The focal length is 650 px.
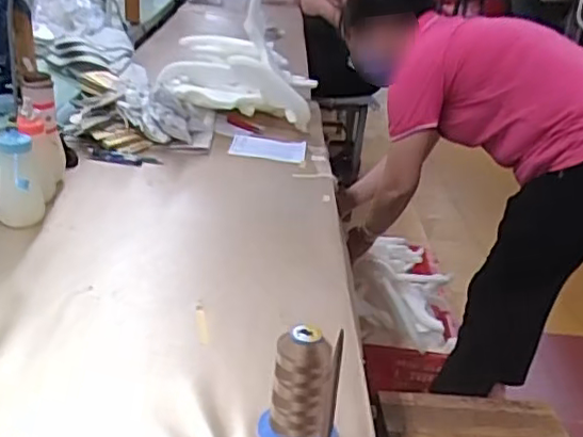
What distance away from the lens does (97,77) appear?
1.410 meters

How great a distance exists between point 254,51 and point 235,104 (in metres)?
0.109

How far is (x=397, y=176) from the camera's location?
4.722 feet

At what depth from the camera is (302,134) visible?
1.376 m

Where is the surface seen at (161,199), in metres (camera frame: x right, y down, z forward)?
(-0.202, -0.029, 1.004)

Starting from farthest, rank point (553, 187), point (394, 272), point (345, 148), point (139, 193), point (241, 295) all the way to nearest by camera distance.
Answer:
point (345, 148) → point (394, 272) → point (553, 187) → point (139, 193) → point (241, 295)

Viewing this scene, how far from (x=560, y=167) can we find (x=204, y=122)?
666 millimetres

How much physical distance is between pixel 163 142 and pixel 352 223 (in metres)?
0.572

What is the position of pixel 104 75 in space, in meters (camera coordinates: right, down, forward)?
(-0.408, -0.314, 1.408)

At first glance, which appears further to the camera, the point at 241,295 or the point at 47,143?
the point at 47,143

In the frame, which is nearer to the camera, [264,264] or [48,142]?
[264,264]

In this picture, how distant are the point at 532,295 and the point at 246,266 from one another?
0.821 meters

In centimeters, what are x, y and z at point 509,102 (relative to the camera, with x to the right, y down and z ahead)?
(41.0, -21.8, 129.4)

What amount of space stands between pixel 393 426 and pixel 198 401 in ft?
1.276

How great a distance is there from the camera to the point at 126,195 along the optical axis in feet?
3.281

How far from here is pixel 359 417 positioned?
619mm

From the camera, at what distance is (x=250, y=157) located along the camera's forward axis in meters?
1.227

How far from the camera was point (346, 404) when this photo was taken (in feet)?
2.076

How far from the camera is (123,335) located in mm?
696

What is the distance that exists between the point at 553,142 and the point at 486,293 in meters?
0.329

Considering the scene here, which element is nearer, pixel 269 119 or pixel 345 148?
pixel 269 119

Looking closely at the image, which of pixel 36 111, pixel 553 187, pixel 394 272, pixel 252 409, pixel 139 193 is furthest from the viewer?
pixel 394 272

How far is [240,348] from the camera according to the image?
0.709 meters
